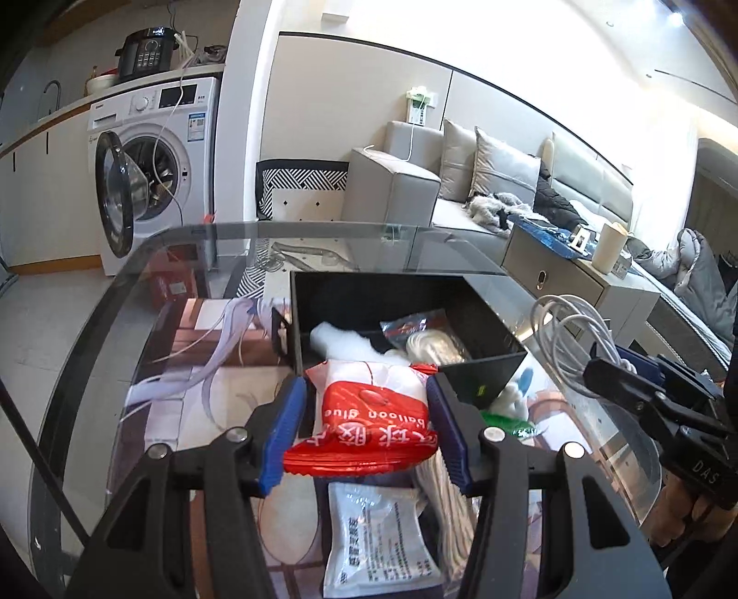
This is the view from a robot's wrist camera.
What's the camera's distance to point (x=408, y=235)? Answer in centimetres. 61.9 centimeters
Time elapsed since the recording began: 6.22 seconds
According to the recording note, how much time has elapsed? 6.22 seconds
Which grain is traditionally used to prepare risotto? Rice
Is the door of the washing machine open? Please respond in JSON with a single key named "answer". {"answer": "yes"}
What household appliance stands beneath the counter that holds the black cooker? A washing machine
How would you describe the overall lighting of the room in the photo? Brightly lit
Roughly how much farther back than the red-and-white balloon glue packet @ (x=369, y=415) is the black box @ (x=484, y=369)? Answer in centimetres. 9.5 centimeters
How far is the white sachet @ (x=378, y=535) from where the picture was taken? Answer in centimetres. 12.9 centimeters
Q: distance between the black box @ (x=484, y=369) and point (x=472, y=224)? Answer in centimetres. 107.5 centimeters
